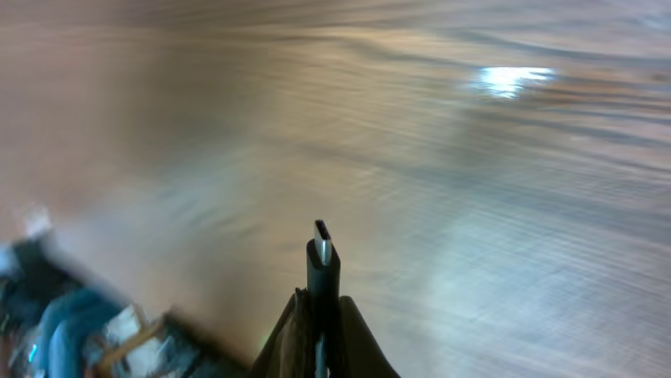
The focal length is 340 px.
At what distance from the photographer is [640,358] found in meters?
0.170

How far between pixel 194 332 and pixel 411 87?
1.379 ft

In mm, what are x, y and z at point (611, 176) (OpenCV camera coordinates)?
(123, -5, 148)

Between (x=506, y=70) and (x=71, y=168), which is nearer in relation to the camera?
(x=506, y=70)

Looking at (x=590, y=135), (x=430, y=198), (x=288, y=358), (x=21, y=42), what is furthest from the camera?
(x=21, y=42)

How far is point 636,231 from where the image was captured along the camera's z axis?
0.493 feet

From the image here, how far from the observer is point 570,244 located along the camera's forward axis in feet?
0.546

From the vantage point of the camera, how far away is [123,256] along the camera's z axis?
1.550ft

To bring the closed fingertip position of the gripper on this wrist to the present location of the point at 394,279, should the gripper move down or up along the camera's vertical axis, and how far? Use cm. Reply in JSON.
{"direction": "down", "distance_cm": 2.8}

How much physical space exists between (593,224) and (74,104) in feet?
1.568

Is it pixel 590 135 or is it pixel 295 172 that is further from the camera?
pixel 295 172

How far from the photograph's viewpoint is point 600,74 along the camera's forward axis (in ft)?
0.448

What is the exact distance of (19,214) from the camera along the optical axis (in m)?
0.659

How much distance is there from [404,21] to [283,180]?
5.29 inches

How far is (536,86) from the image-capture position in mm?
149

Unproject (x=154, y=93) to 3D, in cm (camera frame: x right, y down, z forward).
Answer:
(-15.4, -8.1, 29.3)

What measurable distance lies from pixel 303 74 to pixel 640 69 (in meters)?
0.159

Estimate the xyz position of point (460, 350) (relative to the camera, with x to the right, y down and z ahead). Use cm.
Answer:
(8.6, 10.9, 22.7)

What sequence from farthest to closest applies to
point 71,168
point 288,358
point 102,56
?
point 71,168, point 102,56, point 288,358

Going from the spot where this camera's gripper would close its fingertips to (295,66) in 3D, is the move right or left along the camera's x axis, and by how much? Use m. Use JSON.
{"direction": "left", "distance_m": 0.023}

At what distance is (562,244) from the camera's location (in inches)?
6.64

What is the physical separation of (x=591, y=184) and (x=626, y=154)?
17mm

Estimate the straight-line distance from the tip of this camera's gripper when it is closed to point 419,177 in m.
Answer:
0.119

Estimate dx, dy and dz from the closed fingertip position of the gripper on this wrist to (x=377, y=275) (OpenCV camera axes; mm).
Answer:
(33, 27, 145)

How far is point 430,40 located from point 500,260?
12.4cm

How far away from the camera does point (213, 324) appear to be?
0.406 metres
